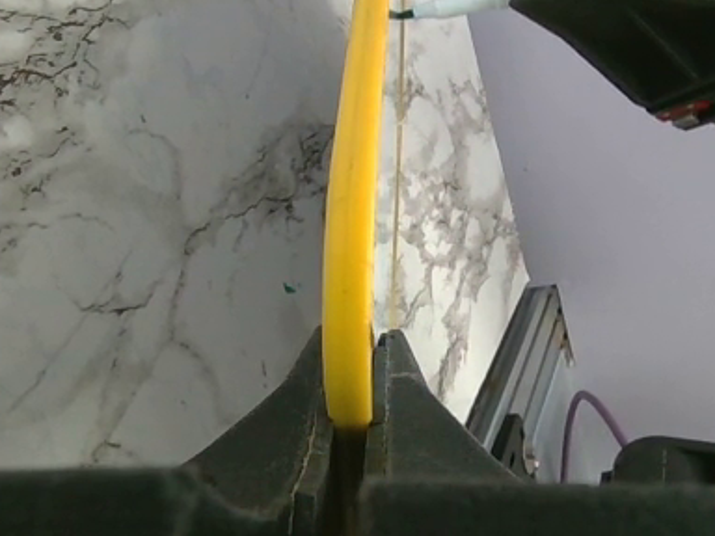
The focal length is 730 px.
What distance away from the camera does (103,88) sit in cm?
22.3

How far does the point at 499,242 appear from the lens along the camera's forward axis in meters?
0.60

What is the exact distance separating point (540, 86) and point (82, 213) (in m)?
0.52

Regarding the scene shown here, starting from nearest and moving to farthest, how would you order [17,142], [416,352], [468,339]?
[17,142]
[416,352]
[468,339]

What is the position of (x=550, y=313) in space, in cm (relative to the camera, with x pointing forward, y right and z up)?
(69.5, 18.6, -4.4)

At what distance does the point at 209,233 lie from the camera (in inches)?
10.23

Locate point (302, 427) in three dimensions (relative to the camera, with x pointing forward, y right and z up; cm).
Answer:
(9.2, -0.7, -2.0)

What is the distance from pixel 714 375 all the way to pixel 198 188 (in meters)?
0.62

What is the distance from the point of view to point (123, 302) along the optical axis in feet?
0.72

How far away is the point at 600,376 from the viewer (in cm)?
75.0

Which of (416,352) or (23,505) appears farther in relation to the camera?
(416,352)

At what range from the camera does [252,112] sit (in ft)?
0.96

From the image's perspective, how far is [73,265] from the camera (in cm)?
20.5

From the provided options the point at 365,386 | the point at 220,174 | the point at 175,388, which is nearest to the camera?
the point at 365,386

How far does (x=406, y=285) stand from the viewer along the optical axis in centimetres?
41.2

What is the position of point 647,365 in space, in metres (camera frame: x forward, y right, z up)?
(0.726, 0.294, -0.099)

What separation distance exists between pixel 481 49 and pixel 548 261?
0.710ft

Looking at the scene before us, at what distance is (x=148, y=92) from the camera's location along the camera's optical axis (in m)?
0.24

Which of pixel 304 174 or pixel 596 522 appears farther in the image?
pixel 304 174

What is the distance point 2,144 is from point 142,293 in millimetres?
60

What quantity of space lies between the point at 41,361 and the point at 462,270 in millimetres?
349

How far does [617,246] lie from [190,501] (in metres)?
0.69

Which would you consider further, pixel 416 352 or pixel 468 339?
pixel 468 339
